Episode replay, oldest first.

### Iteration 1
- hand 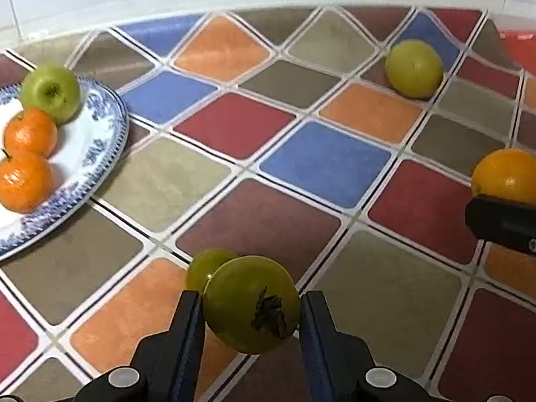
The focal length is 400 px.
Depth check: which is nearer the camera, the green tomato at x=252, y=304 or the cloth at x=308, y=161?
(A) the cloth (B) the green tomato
(B)
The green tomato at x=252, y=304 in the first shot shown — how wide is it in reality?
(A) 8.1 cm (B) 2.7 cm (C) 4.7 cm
(B)

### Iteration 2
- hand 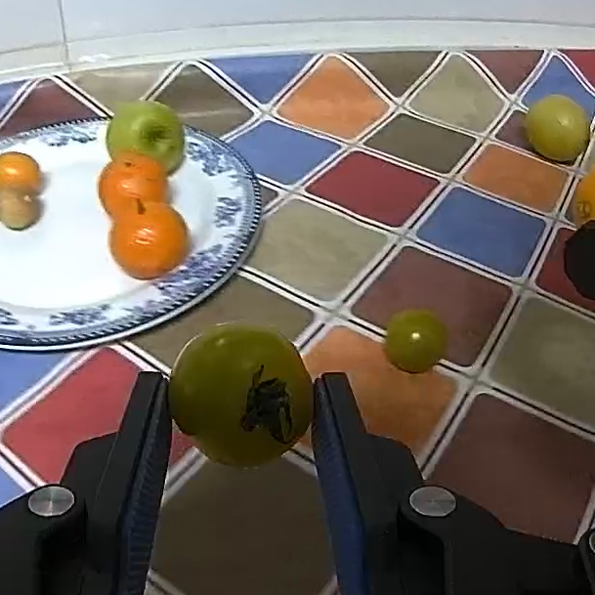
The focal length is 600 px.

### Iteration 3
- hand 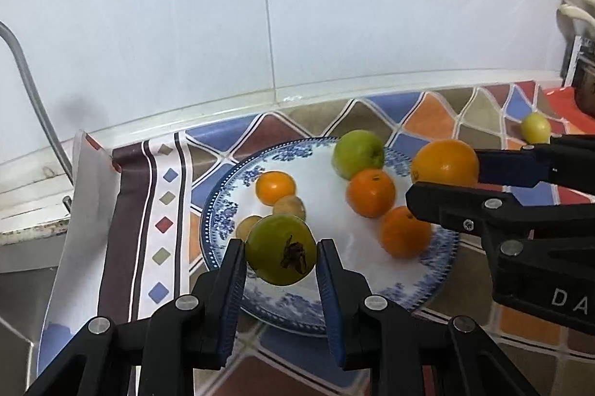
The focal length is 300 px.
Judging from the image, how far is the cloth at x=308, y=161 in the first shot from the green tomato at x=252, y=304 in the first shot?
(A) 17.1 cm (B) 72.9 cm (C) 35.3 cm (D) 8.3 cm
(A)
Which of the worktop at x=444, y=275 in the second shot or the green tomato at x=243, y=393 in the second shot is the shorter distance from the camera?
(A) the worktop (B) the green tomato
(B)
